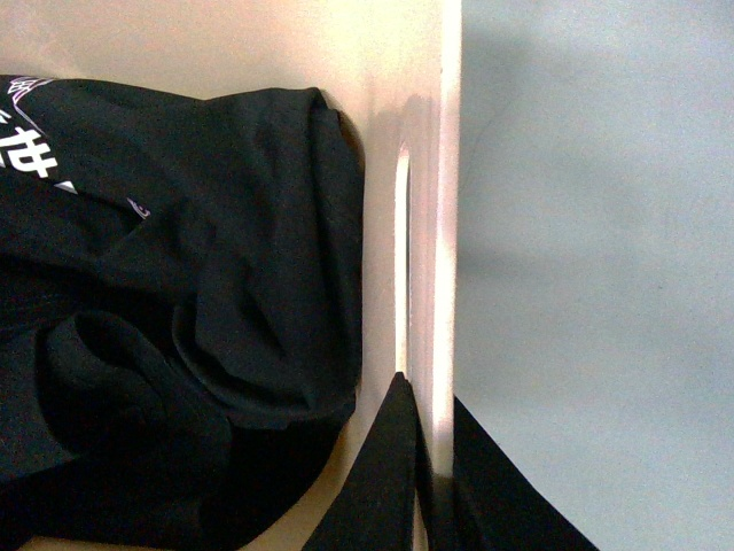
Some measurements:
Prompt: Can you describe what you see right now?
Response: I see a crumpled black cloth with some white markings inside a pale, light-coloured container, with my dark gripper fingers at the container's rim and a plain grey-blue surface to the right.

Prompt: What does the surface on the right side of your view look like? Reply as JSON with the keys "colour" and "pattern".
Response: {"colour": "pale grey-blue", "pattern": "plain"}

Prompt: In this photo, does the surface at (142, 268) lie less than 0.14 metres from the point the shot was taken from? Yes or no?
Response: no

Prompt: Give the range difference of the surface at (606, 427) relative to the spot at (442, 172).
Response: About 0.257 metres further away.

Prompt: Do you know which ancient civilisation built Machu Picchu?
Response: Machu Picchu was built by the Inca.

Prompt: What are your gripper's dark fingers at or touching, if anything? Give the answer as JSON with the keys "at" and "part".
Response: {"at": "pale pinkish-beige container", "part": "rim"}

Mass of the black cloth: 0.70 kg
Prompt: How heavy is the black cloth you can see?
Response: The black cloth has a mass of 0.70 kg.

